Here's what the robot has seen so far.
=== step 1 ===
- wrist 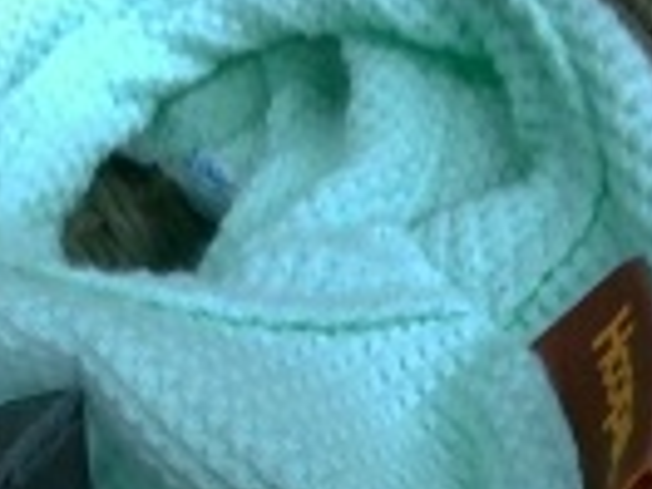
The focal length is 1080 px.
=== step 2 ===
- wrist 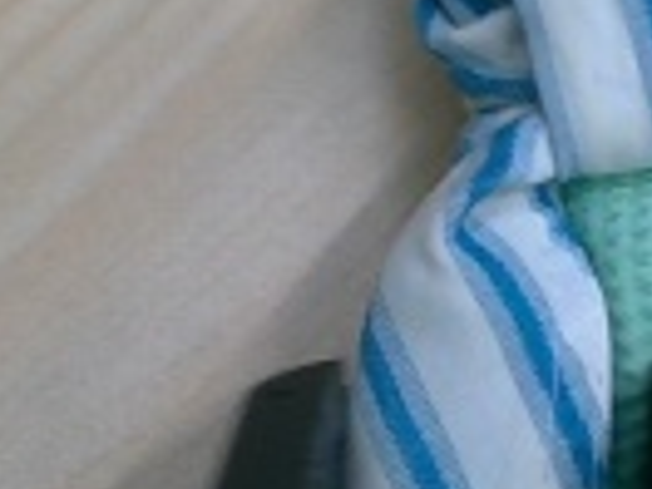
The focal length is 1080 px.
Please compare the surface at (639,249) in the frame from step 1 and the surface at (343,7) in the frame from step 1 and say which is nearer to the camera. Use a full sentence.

Of the surface at (343,7) in the frame from step 1 and the surface at (639,249) in the frame from step 1, the one nearer the lens is the surface at (639,249) in the frame from step 1.

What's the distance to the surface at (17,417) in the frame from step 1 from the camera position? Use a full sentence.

The distance between the lens and the surface at (17,417) in the frame from step 1 is 89mm.

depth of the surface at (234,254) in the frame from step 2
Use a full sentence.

The distance between the camera and the surface at (234,254) in the frame from step 2 comes out to 124mm.

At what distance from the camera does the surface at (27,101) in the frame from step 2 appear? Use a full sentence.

The distance between the camera and the surface at (27,101) in the frame from step 2 comes out to 132mm.

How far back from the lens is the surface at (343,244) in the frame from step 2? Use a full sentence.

The distance between the lens and the surface at (343,244) in the frame from step 2 is 125mm.

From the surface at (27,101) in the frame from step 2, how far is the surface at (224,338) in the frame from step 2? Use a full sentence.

Going straight from the surface at (27,101) in the frame from step 2 to the surface at (224,338) in the frame from step 2 covers 38mm.

